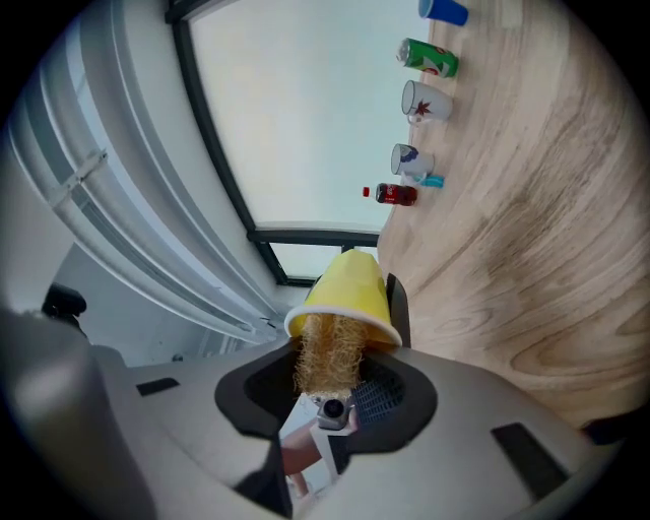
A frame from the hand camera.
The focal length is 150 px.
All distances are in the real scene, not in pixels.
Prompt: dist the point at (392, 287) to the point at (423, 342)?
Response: About 33.1 cm.

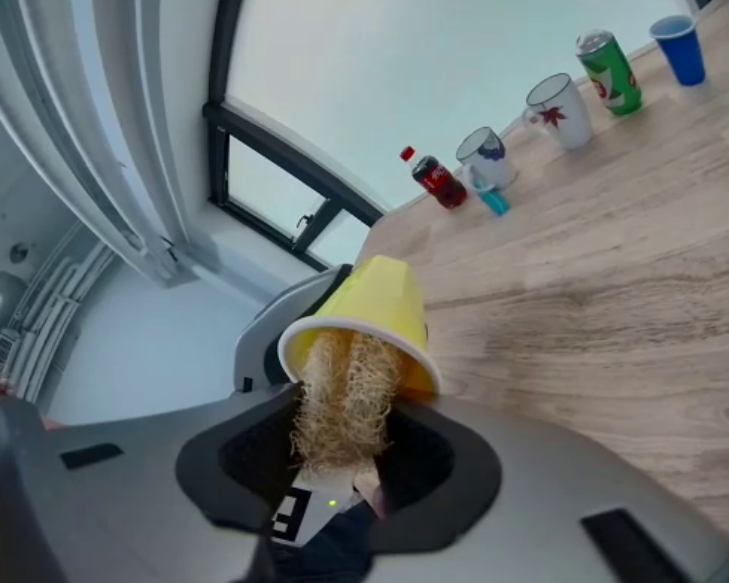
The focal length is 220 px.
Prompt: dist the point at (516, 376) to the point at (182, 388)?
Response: About 280.3 cm.

